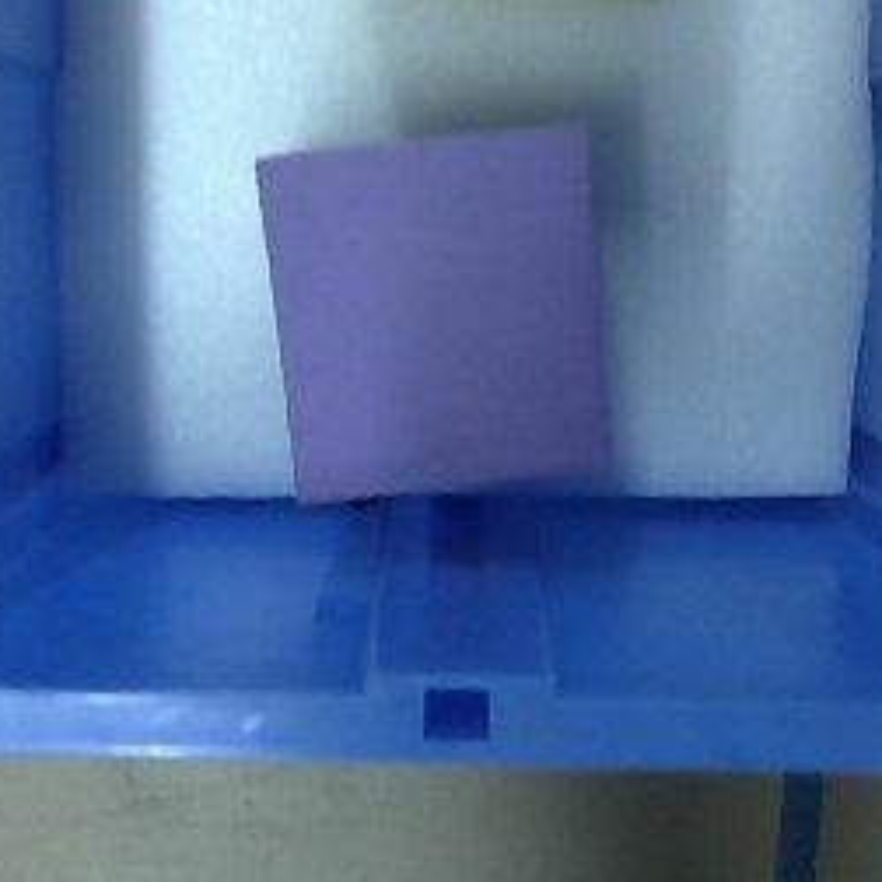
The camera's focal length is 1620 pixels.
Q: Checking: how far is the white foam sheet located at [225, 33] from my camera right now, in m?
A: Somewhere near 0.333 metres.
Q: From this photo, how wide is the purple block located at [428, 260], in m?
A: roughly 0.057 metres
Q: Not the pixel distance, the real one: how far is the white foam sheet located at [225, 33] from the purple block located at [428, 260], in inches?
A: Just about 3.2 inches.
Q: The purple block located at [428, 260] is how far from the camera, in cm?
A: Maybe 28.8 centimetres.
